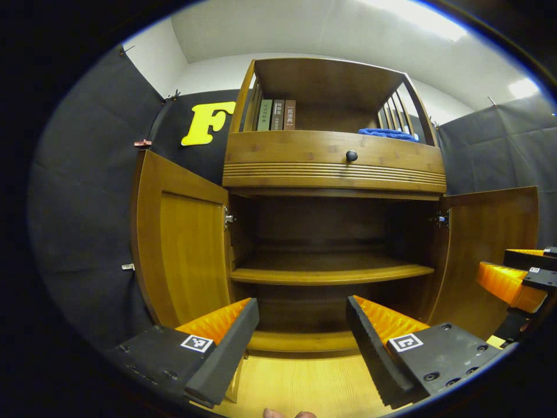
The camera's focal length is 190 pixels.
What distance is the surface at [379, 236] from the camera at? 0.126 meters
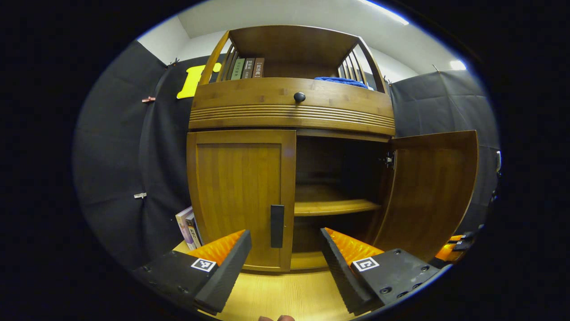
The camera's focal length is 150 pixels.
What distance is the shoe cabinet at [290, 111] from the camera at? 0.315 meters
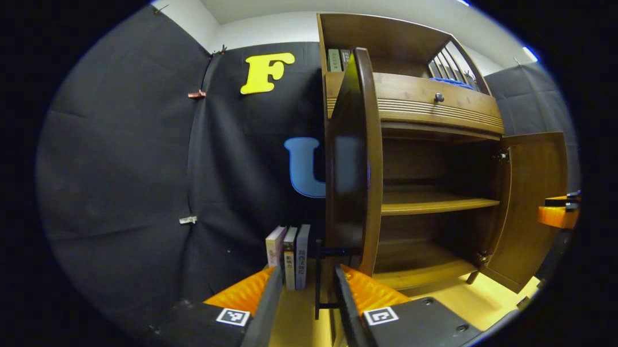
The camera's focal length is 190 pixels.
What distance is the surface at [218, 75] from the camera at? 0.148 meters
